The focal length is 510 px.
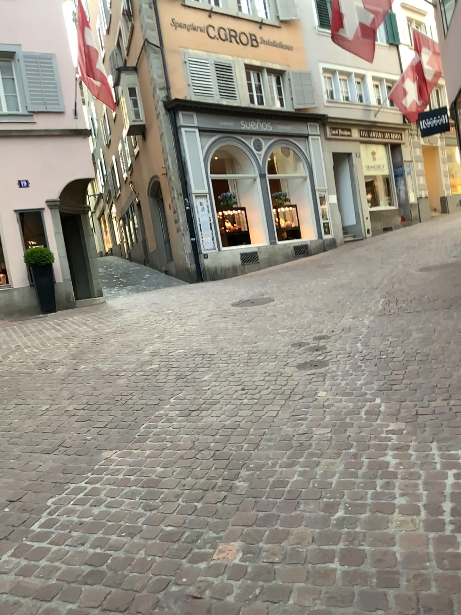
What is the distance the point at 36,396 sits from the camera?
4.69m

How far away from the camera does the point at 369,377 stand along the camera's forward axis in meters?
3.90

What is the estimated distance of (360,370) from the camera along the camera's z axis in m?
4.11

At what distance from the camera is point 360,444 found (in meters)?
2.81

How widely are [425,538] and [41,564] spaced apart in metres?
1.61

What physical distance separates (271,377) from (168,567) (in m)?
2.38

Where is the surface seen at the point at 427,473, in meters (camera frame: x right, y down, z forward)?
(0.92, 0.80, 2.38)

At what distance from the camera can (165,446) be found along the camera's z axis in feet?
10.6

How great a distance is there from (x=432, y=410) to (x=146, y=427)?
190cm

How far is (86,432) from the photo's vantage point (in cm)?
367

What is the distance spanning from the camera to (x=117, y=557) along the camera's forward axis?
7.21ft

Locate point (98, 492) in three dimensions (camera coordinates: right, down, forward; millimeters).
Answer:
(-714, 1045, 2785)

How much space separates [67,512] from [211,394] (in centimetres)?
170

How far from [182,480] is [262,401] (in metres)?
1.17

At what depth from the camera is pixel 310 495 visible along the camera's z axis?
7.87 ft

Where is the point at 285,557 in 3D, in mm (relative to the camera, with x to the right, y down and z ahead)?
(219, 998, 1986)

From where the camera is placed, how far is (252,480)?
8.69 feet
